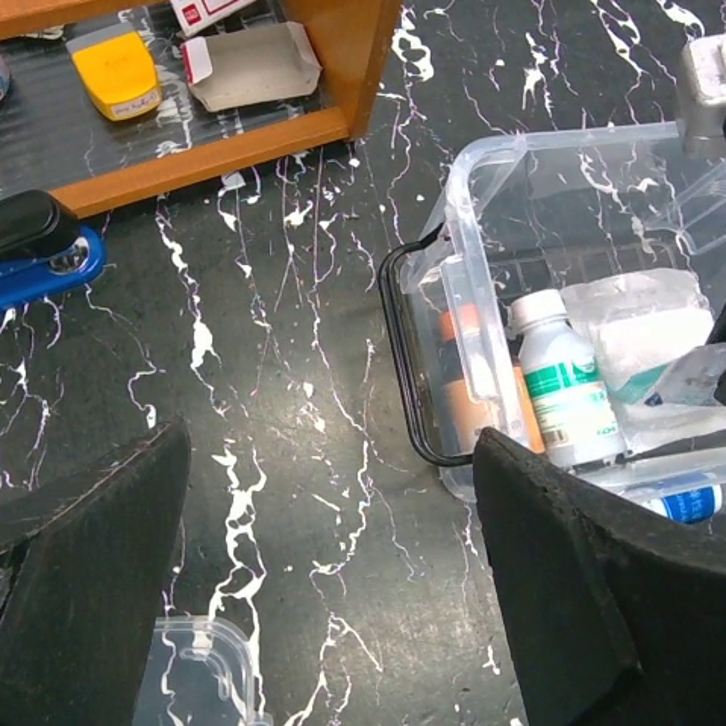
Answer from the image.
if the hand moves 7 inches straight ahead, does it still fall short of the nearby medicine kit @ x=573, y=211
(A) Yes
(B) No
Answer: A
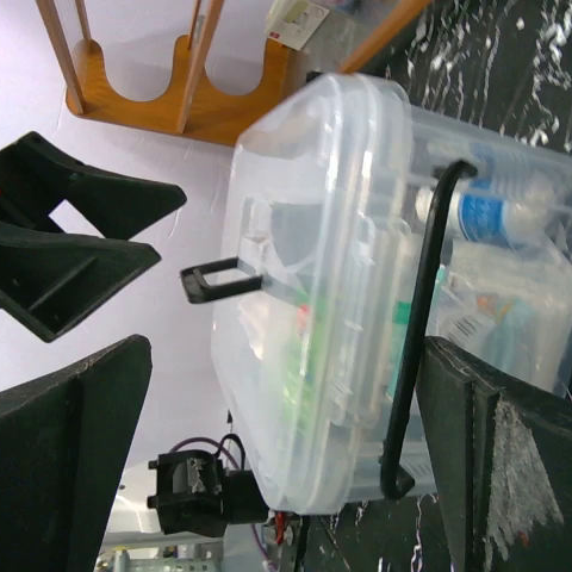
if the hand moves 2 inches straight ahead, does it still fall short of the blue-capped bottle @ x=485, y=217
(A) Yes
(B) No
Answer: B
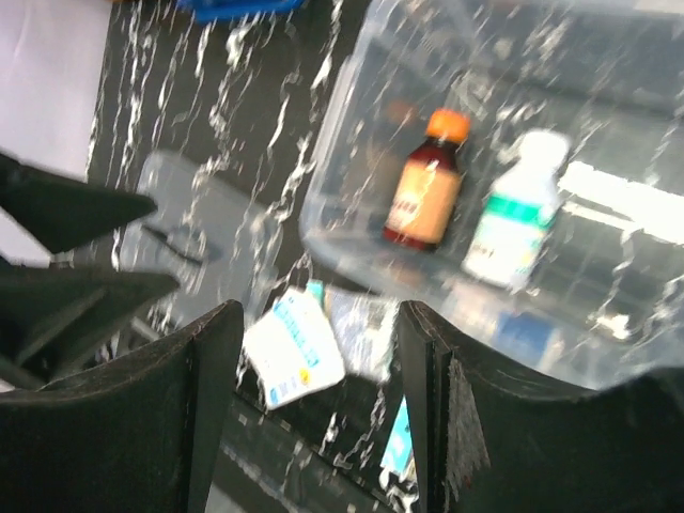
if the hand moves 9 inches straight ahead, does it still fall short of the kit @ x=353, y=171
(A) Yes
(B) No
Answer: B
